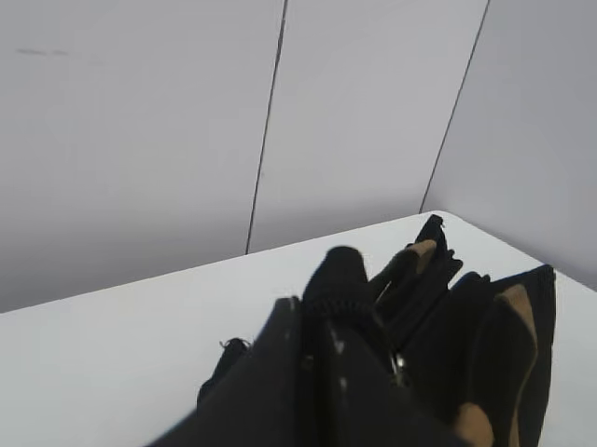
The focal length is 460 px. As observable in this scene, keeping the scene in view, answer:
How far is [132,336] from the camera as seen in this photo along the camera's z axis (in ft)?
1.429

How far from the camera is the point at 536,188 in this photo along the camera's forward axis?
0.764 m

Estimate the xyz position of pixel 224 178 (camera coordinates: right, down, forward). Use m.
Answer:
(-0.106, -0.044, 0.629)

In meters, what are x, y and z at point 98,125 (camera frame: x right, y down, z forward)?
(-0.219, -0.092, 0.498)

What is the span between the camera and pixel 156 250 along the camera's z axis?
61.3 cm

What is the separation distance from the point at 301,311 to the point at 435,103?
78.9 cm

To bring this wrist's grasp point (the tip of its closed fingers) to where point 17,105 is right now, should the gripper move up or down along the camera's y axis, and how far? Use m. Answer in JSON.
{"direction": "up", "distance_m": 0.133}

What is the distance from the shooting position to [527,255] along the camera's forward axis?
0.759m

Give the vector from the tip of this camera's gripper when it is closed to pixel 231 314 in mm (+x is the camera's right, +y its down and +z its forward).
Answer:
(-76, 78, 366)

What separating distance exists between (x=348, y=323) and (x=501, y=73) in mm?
799

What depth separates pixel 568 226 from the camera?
73.4cm

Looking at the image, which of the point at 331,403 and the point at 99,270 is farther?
the point at 99,270

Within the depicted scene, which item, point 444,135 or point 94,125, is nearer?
point 94,125

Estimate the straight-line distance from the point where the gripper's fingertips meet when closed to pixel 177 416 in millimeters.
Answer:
297

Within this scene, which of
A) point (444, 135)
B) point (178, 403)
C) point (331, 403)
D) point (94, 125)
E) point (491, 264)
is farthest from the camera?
point (444, 135)

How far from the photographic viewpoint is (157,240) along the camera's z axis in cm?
60.7

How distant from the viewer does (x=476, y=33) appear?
805 millimetres

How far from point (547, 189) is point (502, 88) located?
0.608 feet

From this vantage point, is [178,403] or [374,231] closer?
[178,403]

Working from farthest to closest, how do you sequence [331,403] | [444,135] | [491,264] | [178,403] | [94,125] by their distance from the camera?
[444,135], [491,264], [94,125], [178,403], [331,403]

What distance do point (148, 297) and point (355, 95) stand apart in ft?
1.390

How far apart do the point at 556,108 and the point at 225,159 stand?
519 millimetres

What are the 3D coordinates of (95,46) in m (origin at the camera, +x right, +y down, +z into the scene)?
(-0.206, -0.165, 0.462)

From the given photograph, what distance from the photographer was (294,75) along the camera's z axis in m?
0.621

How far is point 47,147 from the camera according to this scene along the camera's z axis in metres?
0.477

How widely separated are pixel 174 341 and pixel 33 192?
0.224 metres

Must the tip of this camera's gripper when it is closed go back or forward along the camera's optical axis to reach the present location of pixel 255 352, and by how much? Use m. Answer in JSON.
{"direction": "back", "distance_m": 0.031}
